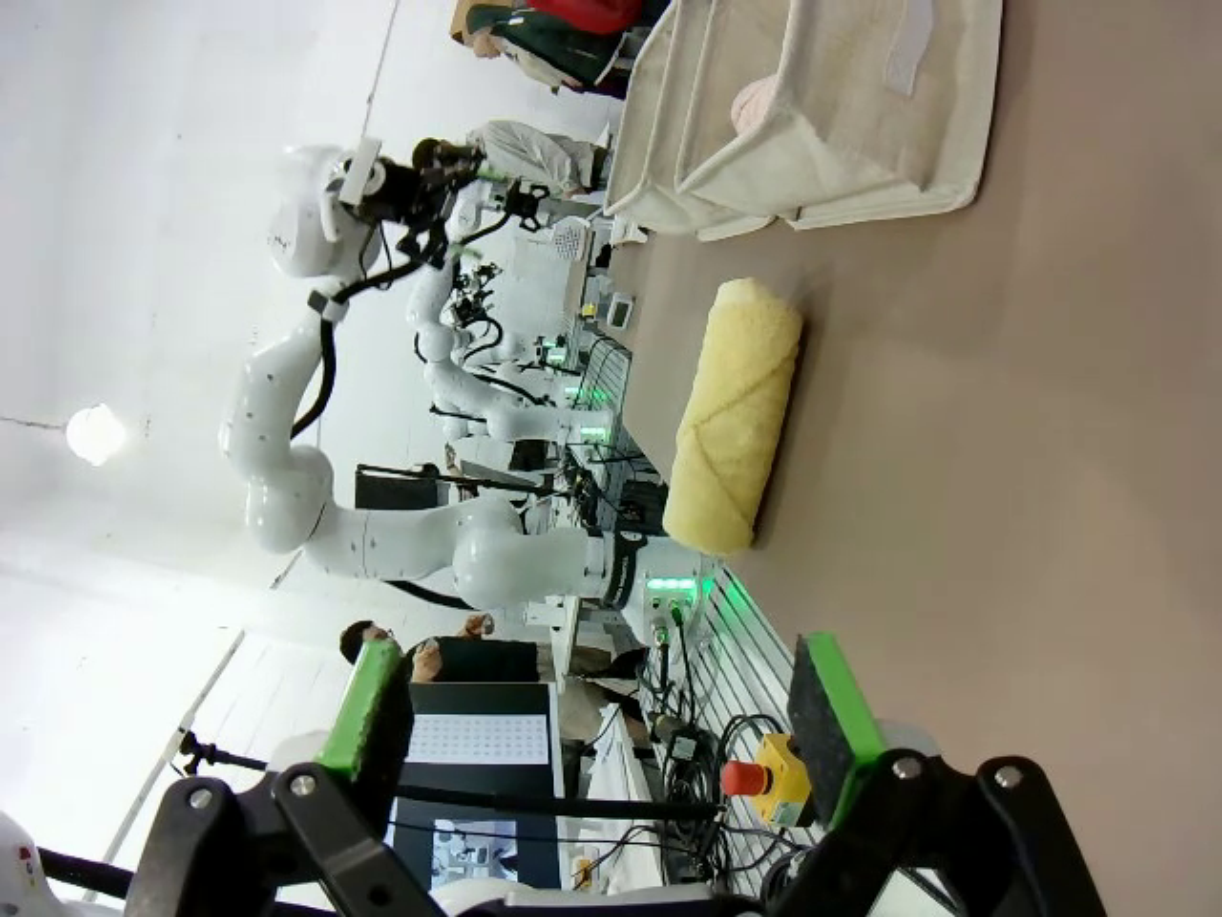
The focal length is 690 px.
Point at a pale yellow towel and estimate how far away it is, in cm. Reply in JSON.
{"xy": [736, 409], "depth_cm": 54.4}
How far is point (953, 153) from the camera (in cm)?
33.4
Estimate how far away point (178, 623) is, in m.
3.446
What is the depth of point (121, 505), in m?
4.044
